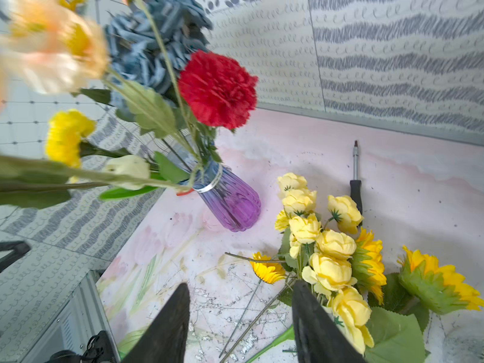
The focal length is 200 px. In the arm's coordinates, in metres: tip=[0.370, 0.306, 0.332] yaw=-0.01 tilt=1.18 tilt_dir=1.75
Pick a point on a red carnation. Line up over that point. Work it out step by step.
Red carnation: pixel (217, 85)
Going straight down, the gripper lands at: (321, 334)
Gap right in the image ≈ -0.011 m
Gap up in the image ≈ 0.148 m
Image right, in the arm's axes = (cos(yaw), sin(yaw)) = (cos(-0.01), sin(-0.01)) = (1.000, -0.010)
Image up, in the arm's axes = (-sin(yaw), cos(yaw)) = (0.010, 1.000)
Move = gap right · image right + gap up · image up = -0.011 · (1.000, -0.010) + 0.148 · (0.010, 1.000) = (-0.010, 0.148) m
Target = tip + move = (0.370, 0.306) + (-0.010, 0.148) = (0.360, 0.454) m
Length of the move = √((-0.010)² + 0.148²) = 0.148 m
Lined up already (within 0.02 m)? 0.148 ≥ 0.02, so no
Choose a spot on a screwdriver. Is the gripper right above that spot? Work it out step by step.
Screwdriver: pixel (354, 183)
Going straight down, the gripper lands at: (321, 334)
Gap right in the image ≈ 0.116 m
Gap up in the image ≈ 0.217 m
Image right, in the arm's axes = (cos(yaw), sin(yaw)) = (cos(-0.01), sin(-0.01)) = (1.000, -0.010)
Image up, in the arm's axes = (-sin(yaw), cos(yaw)) = (0.010, 1.000)
Move = gap right · image right + gap up · image up = 0.116 · (1.000, -0.010) + 0.217 · (0.010, 1.000) = (0.118, 0.216) m
Target = tip + move = (0.370, 0.306) + (0.118, 0.216) = (0.488, 0.522) m
Length of the move = √(0.118² + 0.216²) = 0.246 m
Lined up (within 0.02 m)? 0.246 ≥ 0.02, so no
